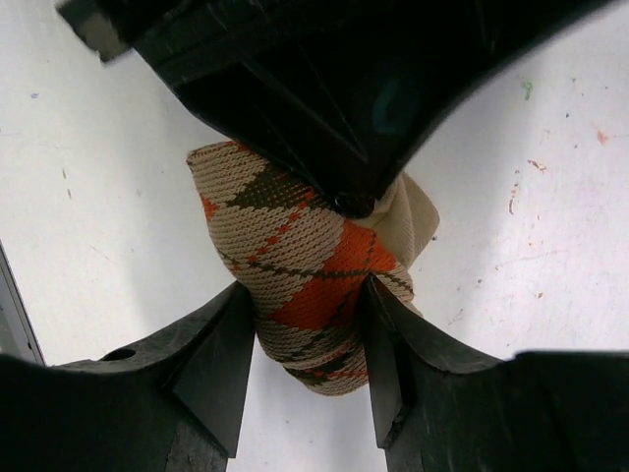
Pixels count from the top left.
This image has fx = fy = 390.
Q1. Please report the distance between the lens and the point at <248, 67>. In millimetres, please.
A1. It's 83 mm away.

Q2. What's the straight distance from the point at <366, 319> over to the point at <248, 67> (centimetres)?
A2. My estimate is 8.4 cm.

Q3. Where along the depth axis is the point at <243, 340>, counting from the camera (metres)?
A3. About 0.121 m from the camera.

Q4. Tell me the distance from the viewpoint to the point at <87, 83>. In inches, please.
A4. 5.5 in.

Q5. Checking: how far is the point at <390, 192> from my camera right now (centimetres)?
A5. 13.6 cm from the camera.

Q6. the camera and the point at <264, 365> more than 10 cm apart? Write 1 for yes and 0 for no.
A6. 1

